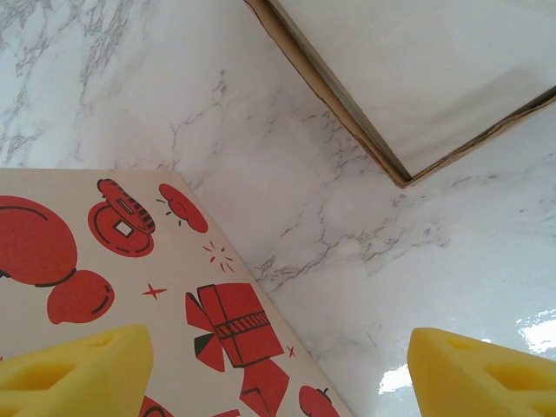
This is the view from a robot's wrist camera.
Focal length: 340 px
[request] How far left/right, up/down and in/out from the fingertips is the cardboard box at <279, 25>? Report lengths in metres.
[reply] left: 0.001, then up: 0.085, then forward: 0.120
